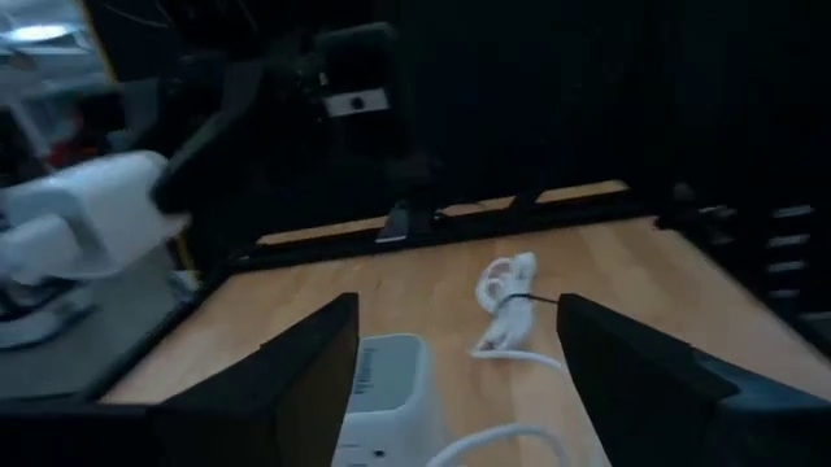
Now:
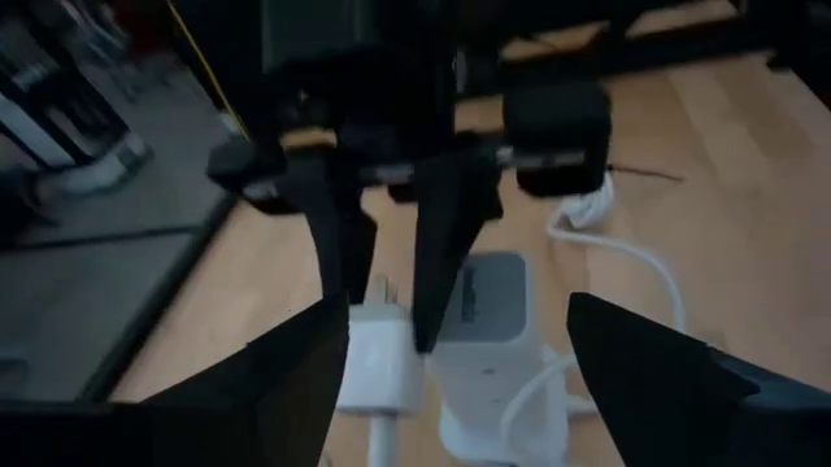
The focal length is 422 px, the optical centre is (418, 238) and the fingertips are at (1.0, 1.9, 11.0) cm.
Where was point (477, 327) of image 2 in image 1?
[366, 398]
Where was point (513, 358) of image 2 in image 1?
[405, 434]
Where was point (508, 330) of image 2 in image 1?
[396, 399]
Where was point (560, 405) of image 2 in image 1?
out of view
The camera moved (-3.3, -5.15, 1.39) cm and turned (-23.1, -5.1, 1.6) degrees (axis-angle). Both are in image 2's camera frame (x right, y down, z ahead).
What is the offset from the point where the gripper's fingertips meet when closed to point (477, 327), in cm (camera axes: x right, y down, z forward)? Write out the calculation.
Match in image 1: (366, 398)
Lens distortion: small
Without the rotation = (366, 398) rotated by (23.1, 5.1, -1.6) degrees = (408, 221)
Shift in y = 221 - 327 = -106 px
Pixels from centre = 221 - 238 = -17 px
Depth = (focal length * move down - pixels from centre * move ahead) / shift = (422 * (-5.15) - (-17) * 1.39) / (-106) = (-2173.3 - (-23.63)) / (-106) = -2149.67 / (-106) = 20.3 cm
Right of the camera = (x - centre x) * depth / focal length = (477 - 418) * 20.3 / 422 = 2.8 cm
Down from the camera = (y - centre y) * depth / focal length = (327 - 238) * 20.3 / 422 = 4.3 cm
From the fingertips = (right, down, depth) - fingertips = (2.8, 4.3, 20.3) - (1.0, 1.9, 11.0) = (1.8, 2.4, 9.3) cm
Between the fingers? no
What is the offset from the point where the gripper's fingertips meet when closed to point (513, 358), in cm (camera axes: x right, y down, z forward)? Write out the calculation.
Match in image 1: (405, 434)
Lens distortion: small
Without the rotation = (405, 434) rotated by (23.1, 5.1, -1.6) degrees = (445, 251)
Shift in y = 251 - 358 = -107 px
Pixels from centre = 251 - 238 = 13 px
Depth = (focal length * move down - pixels from centre * move ahead) / shift = (422 * (-5.15) - 13 * 1.39) / (-107) = (-2173.3 - 18.07) / (-107) = -2191.37 / (-107) = 20.5 cm
Right of the camera = (x - centre x) * depth / focal length = (513 - 418) * 20.5 / 422 = 4.6 cm
Down from the camera = (y - centre y) * depth / focal length = (358 - 238) * 20.5 / 422 = 5.8 cm
From the fingertips = (right, down, depth) - fingertips = (4.6, 5.8, 20.5) - (1.0, 1.9, 11.0) = (3.6, 3.9, 9.5) cm
Between the fingers? no
